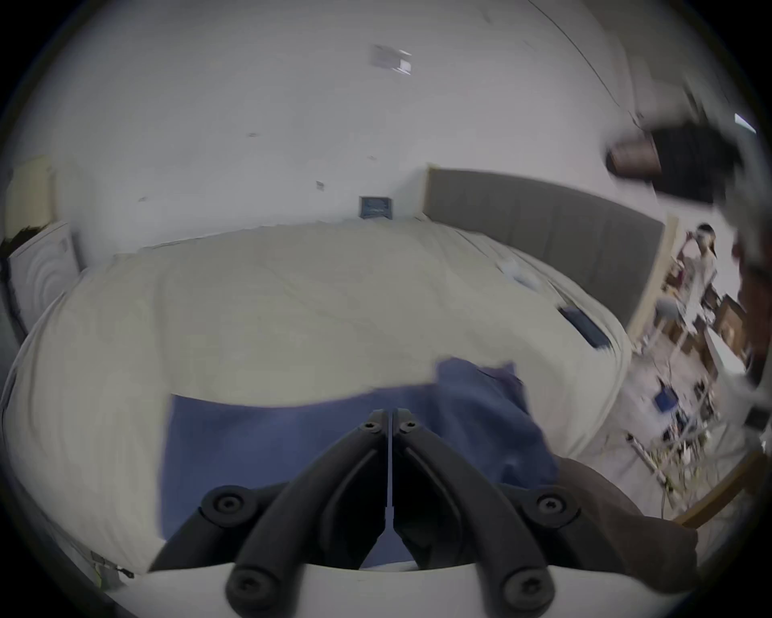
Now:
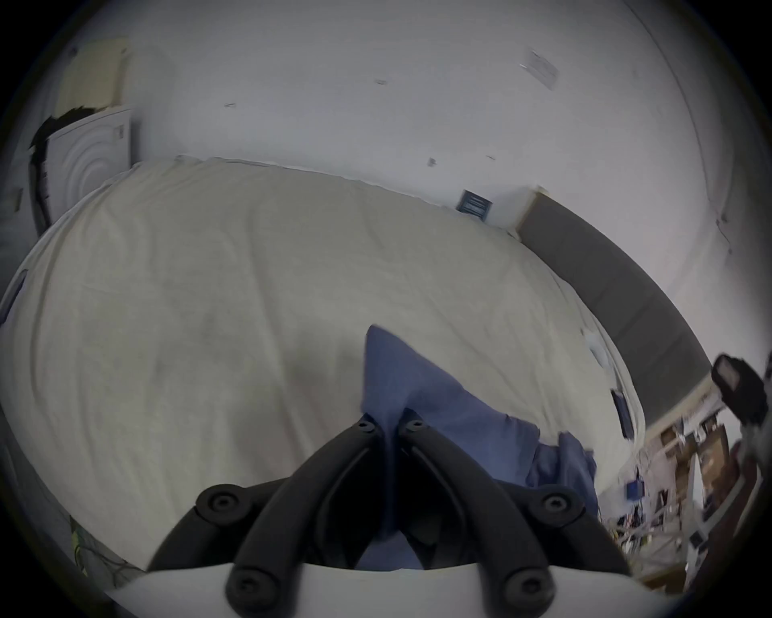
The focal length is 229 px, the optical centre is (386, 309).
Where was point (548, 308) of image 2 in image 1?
[446, 259]
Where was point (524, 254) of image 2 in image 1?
[428, 228]
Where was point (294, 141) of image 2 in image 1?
[200, 213]
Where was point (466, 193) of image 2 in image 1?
[362, 199]
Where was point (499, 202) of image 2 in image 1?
[398, 195]
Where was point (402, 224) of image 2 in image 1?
[286, 245]
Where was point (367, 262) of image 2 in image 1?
[240, 282]
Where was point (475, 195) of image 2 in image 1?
[372, 197]
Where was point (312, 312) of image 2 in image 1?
[189, 325]
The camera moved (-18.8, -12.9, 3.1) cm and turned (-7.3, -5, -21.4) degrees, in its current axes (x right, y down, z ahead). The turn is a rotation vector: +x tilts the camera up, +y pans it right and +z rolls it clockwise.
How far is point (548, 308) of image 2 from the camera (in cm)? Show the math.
In image 1: (446, 259)
Lens distortion: too large to triangulate
Estimated depth ≈ 54.9 cm
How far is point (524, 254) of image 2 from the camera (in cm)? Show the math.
In image 1: (428, 228)
Lens distortion: too large to triangulate
Estimated depth ≈ 85.0 cm
